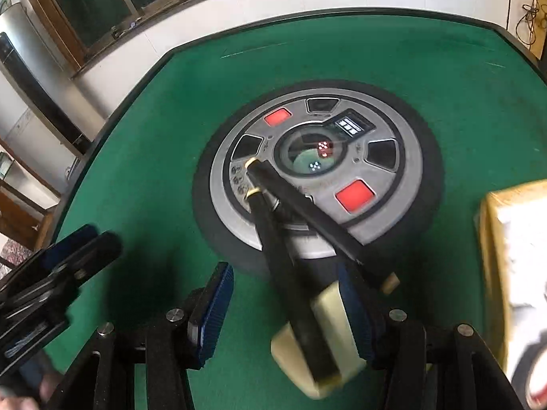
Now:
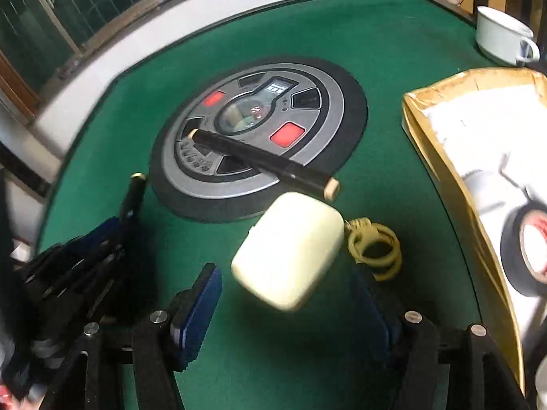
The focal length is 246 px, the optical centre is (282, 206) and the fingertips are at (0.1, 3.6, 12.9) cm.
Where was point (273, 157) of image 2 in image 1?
[338, 228]
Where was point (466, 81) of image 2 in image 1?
out of view
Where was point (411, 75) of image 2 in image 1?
[489, 148]
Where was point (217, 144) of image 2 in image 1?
[275, 186]
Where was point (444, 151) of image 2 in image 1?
[506, 274]
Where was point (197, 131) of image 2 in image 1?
[254, 162]
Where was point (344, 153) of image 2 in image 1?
[410, 237]
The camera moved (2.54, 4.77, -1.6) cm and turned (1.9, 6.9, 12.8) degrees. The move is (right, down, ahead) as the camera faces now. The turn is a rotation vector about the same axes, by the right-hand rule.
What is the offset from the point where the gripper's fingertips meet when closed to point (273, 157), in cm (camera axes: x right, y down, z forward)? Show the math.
In image 1: (338, 228)
Lens distortion: small
Corrected for the turn = (338, 228) rotated by (-1.9, -6.9, -12.8) degrees = (312, 226)
Disparity in y = 226 - 157 = 69 px
Pixels from centre = 226 - 206 = 20 px
Depth = (focal length · move down - pixels from centre · move ahead) / disparity = (246 · 4.77 - 20 · (-1.6)) / 69 = (1173.42 - (-32)) / 69 = 1205.42 / 69 = 17.5 cm
Right of the camera = (x - centre x) · depth / focal length = (273 - 282) · 17.5 / 246 = -0.6 cm
Down from the camera = (y - centre y) · depth / focal length = (157 - 206) · 17.5 / 246 = -3.5 cm
From the fingertips = (right, down, depth) - fingertips = (-0.6, -3.5, 17.5) - (0.1, 3.6, 12.9) = (-0.7, -7.1, 4.6) cm
Is that point where the fingertips would close? no
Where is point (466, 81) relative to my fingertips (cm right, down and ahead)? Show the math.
In image 1: out of view, so can't triangulate
Depth ≈ 12.9 cm
Right of the camera ≈ 14.1 cm
Down from the camera ≈ -9.7 cm
From the fingertips = (right, down, depth) - fingertips = (14.1, -9.7, 12.9) - (0.1, 3.6, 12.9) = (14.0, -13.3, 0.0) cm
Is that point where the fingertips would close? no
